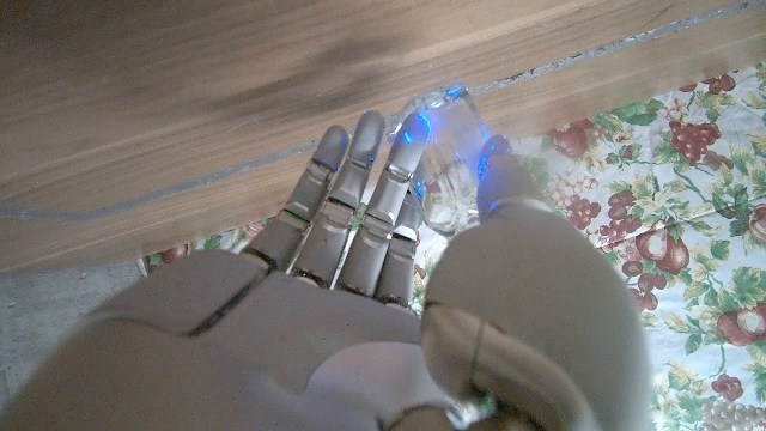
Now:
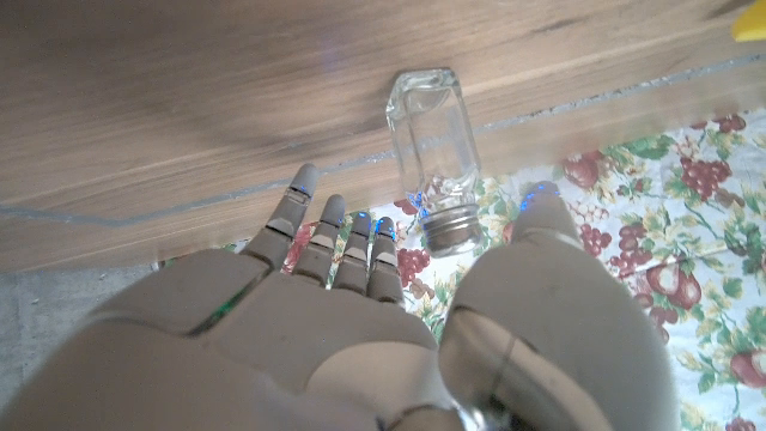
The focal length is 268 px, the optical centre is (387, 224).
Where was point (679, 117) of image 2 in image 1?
[667, 79]
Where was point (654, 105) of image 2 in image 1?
[640, 65]
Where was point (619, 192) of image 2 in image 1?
[608, 160]
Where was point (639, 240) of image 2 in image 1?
[628, 207]
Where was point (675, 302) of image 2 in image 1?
[664, 267]
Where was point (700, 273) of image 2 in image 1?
[688, 237]
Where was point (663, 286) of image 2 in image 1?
[652, 252]
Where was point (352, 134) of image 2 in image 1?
[319, 105]
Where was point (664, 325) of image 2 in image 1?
[653, 290]
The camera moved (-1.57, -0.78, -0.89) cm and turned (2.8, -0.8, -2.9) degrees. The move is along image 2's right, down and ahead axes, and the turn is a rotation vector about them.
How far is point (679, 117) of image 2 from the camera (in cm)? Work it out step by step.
Match in image 1: (667, 79)
Lens distortion: small, but non-square pixels can throw off triangulation
Estimated depth ≈ 42.5 cm
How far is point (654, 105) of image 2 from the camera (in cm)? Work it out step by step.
Match in image 1: (640, 65)
Lens distortion: small, but non-square pixels can throw off triangulation
Estimated depth ≈ 33.0 cm
